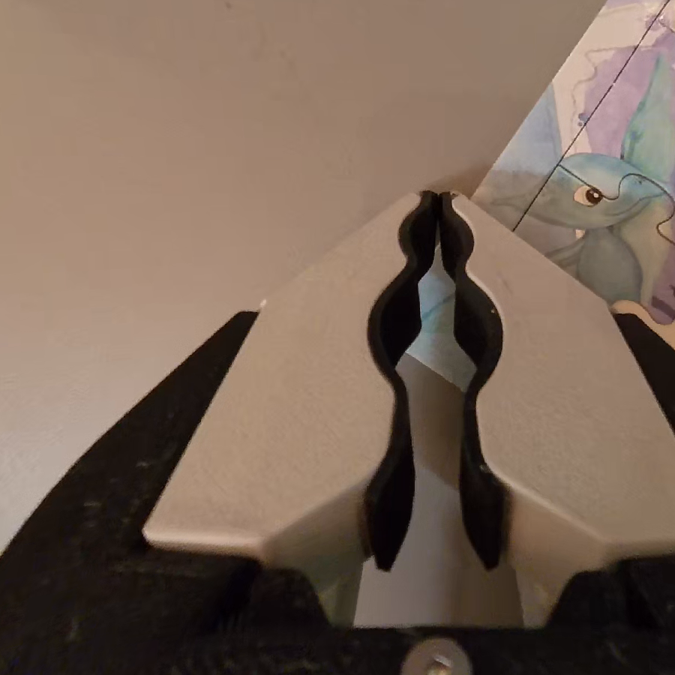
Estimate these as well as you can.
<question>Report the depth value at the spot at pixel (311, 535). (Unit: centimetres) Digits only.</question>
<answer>7.0</answer>
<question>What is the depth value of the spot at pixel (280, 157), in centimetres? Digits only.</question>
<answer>15.3</answer>
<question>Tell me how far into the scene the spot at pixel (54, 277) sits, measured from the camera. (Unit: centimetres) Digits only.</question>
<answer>16.3</answer>
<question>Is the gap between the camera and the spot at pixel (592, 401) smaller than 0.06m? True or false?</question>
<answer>false</answer>
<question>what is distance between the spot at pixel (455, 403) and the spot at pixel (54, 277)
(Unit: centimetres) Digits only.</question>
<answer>10.4</answer>
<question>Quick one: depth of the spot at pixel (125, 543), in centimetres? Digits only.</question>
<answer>7.2</answer>
